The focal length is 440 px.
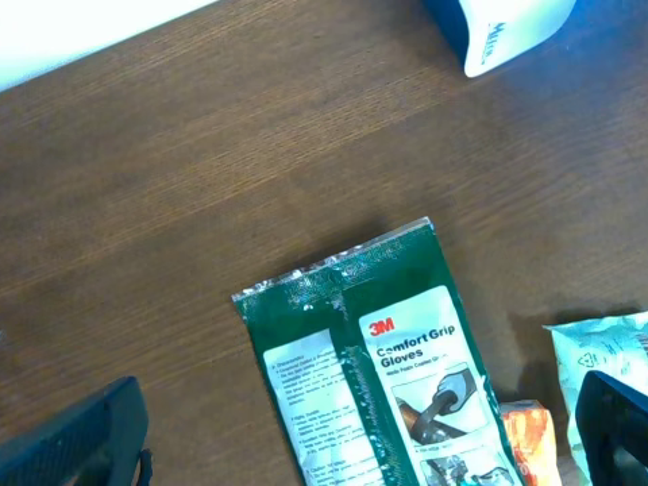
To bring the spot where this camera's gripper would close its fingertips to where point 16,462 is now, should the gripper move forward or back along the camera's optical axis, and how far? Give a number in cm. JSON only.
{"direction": "back", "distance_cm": 3.0}

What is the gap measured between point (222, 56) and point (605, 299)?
1.088 ft

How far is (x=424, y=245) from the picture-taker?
273mm

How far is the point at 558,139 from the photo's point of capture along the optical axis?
1.008 ft

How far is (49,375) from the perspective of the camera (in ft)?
1.039

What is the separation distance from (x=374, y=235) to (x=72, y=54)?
26.5 cm

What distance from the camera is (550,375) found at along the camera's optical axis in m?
0.285

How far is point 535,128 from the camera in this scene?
12.19 inches

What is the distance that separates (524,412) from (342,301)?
13.2 centimetres

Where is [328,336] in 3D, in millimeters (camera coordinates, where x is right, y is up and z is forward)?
(4, -60, 281)

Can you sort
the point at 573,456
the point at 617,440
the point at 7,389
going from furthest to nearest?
the point at 7,389, the point at 573,456, the point at 617,440

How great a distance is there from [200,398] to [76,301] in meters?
0.112

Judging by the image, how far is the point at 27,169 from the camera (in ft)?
1.116

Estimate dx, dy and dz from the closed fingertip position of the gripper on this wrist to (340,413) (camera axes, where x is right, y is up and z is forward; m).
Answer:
(0.003, -0.073, 0.180)

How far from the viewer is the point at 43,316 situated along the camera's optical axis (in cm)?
32.3

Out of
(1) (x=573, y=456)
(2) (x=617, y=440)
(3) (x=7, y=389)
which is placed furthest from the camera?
(3) (x=7, y=389)

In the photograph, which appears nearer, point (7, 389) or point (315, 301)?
point (315, 301)

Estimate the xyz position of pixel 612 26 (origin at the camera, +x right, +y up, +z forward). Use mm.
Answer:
(221, 167, 315)

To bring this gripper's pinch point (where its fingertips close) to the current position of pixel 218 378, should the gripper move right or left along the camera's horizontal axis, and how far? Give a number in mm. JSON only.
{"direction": "left", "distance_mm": 79}

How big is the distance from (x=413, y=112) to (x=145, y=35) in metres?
0.214

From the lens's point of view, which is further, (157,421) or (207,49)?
(207,49)

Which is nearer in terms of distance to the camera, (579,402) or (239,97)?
(579,402)

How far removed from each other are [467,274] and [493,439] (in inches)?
4.19

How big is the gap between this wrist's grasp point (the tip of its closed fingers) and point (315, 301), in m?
0.192

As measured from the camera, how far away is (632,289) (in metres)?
0.287

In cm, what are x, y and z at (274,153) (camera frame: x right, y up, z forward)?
(-3.5, 6.5, 32.5)

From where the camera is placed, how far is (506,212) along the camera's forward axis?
303 millimetres
